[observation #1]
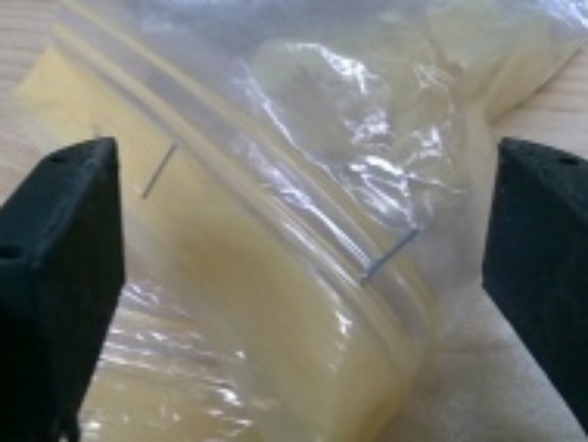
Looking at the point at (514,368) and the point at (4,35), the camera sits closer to the point at (514,368).
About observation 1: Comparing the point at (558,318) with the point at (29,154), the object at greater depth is the point at (29,154).
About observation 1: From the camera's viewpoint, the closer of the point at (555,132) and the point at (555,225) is the point at (555,225).
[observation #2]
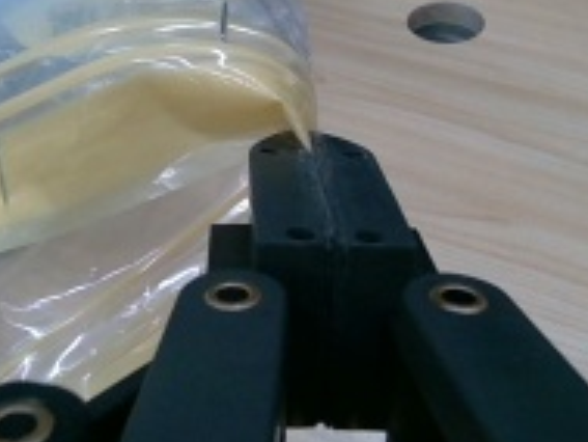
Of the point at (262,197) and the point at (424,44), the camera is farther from the point at (424,44).
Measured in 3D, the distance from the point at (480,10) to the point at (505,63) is 6.1cm.
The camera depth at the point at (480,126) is 37.8cm.
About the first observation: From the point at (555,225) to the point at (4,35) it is 17.0cm.
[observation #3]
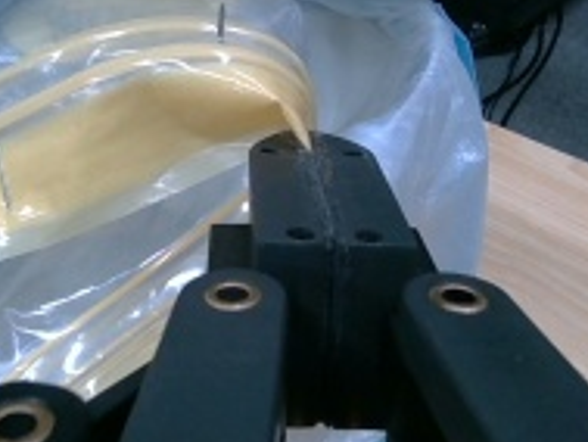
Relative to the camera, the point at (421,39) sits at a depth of 20.3cm.
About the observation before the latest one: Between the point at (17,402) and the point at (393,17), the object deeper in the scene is the point at (393,17).
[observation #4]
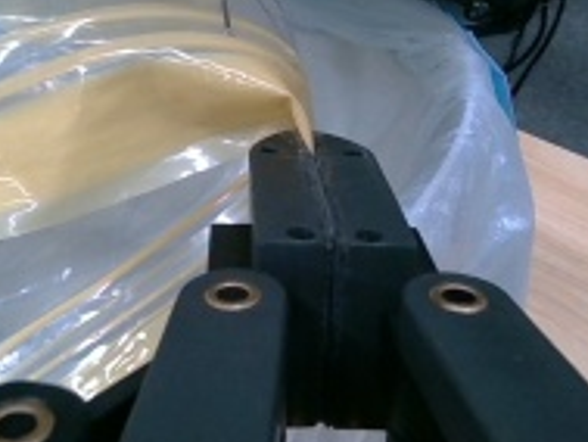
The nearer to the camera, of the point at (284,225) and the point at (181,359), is the point at (181,359).
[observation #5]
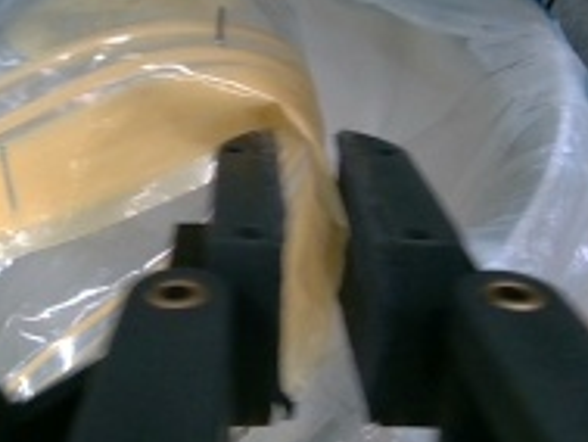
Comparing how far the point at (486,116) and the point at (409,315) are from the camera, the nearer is the point at (409,315).
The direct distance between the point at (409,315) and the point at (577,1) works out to 166.1cm.
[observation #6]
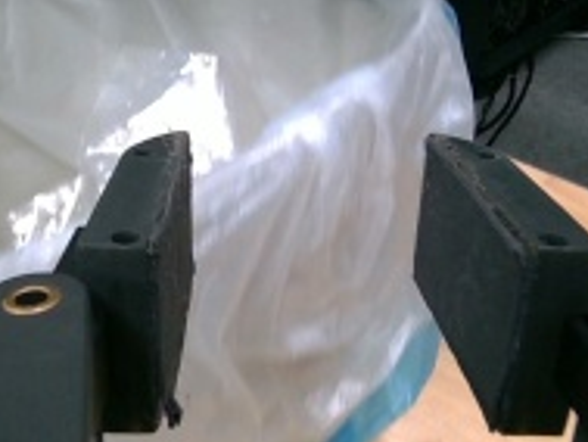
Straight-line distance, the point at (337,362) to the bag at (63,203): 16.7cm.
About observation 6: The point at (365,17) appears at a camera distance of 24.2cm.
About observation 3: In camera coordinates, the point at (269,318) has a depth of 7.1cm.
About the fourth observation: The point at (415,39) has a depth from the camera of 17.6cm.
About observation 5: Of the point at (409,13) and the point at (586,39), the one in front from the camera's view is the point at (409,13).
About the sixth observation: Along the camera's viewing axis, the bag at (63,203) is 31.7cm out.
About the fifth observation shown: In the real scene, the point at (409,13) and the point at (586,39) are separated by 146.8cm, point to point.
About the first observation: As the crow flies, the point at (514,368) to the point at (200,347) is 5.7cm.
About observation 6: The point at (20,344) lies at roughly 6.3cm from the camera.
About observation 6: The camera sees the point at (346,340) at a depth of 21.6cm.
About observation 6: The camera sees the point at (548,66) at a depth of 175.3cm.
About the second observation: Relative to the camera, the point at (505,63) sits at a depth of 41.2cm.
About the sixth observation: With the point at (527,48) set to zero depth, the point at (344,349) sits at -147.1cm.
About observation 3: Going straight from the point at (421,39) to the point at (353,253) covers 13.8cm.
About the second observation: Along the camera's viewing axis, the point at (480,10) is 45.2cm out.
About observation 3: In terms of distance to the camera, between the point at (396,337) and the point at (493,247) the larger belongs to the point at (493,247).
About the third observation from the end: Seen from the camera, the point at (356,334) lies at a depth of 8.4cm.
